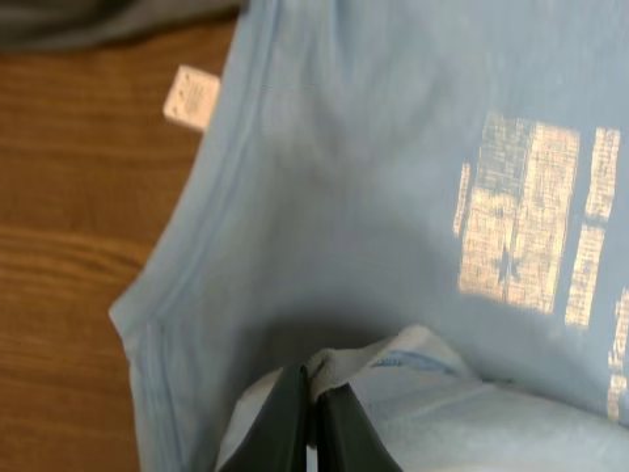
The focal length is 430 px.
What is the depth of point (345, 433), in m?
0.064
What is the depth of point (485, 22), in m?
0.212
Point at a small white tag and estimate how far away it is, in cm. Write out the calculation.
Location: (190, 97)
Endpoints: (182, 125), (202, 70)
Span in the image = √((202 − 182)² + (125 − 70)²) = 59 px
Physical span ≈ 3.0 cm
Depth = focal length × physical span ÷ span in the image = 430 × 3.0 ÷ 59 = 21.9 cm
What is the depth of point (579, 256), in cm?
21.4
